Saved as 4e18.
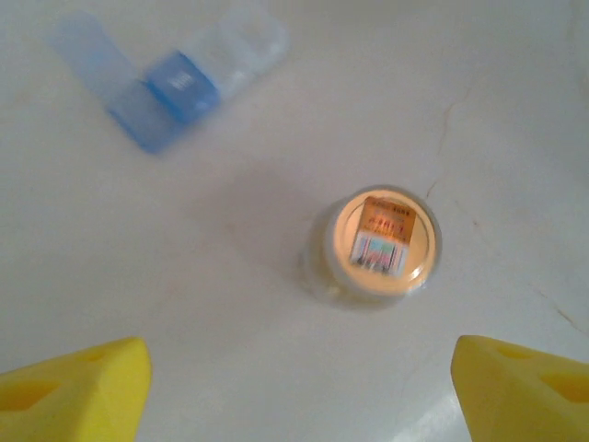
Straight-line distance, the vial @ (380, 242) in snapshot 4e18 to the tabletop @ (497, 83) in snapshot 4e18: 19.6 cm.
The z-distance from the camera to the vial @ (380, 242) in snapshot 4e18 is 12.4 cm.
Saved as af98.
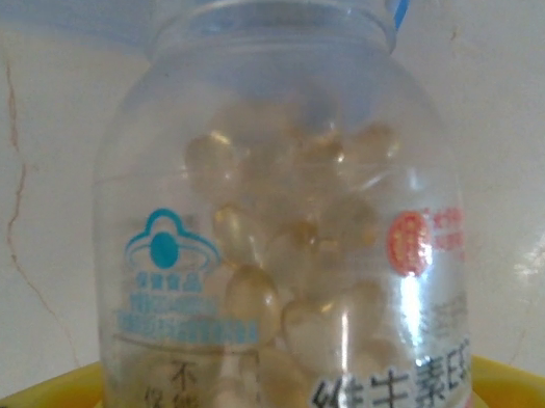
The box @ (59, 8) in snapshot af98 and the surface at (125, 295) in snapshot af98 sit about 8.3 cm from each other.
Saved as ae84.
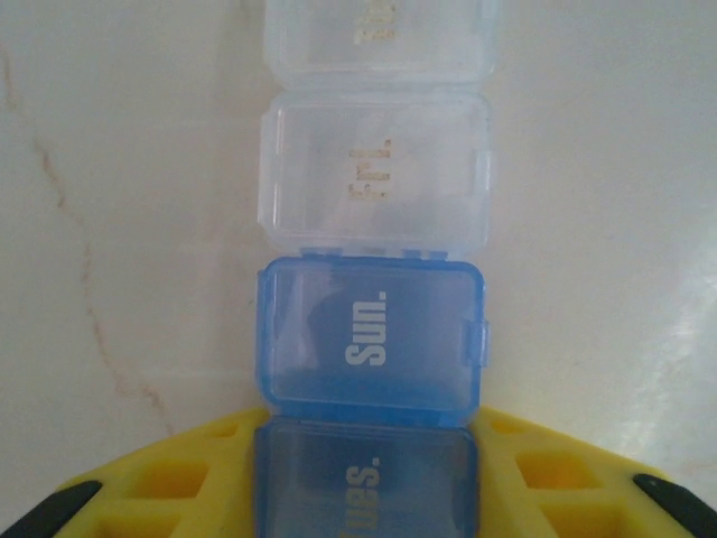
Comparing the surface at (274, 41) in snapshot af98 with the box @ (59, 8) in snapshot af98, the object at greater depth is the box @ (59, 8) in snapshot af98.
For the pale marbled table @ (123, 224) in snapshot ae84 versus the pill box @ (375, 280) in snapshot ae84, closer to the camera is the pill box.
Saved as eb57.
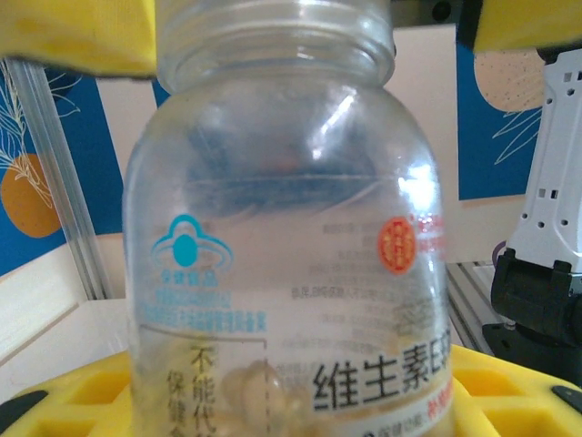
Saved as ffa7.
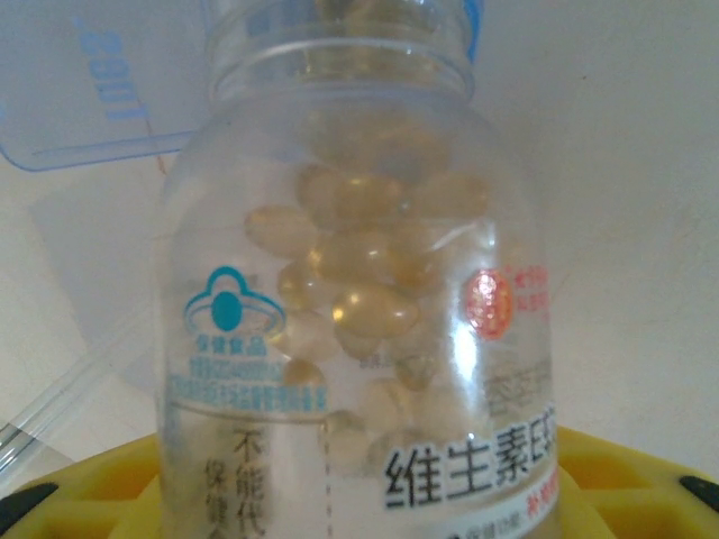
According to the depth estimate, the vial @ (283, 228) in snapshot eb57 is 5.1 cm from the camera.
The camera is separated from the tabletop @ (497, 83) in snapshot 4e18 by 24.9 cm.
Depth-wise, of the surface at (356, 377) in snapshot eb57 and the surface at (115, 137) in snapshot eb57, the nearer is the surface at (356, 377) in snapshot eb57.
